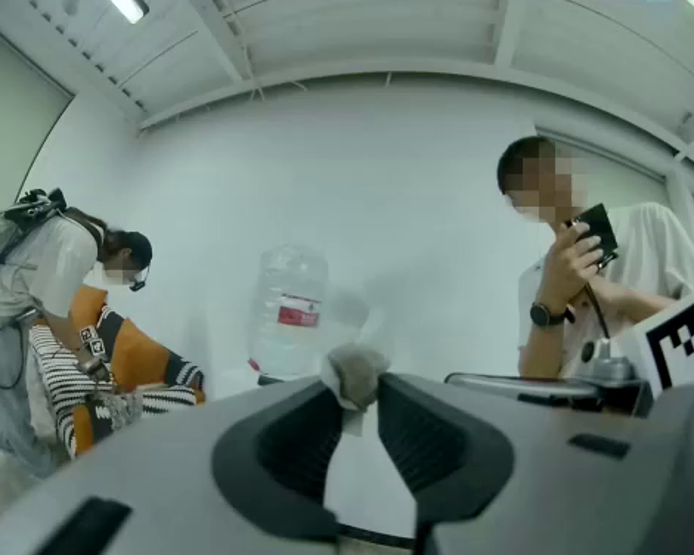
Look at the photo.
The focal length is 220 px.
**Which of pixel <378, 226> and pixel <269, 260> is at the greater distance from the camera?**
pixel <378, 226>

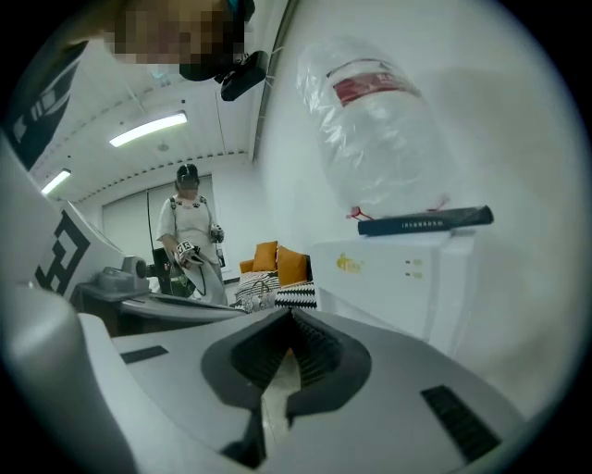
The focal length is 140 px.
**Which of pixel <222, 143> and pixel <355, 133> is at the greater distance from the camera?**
pixel <222, 143>

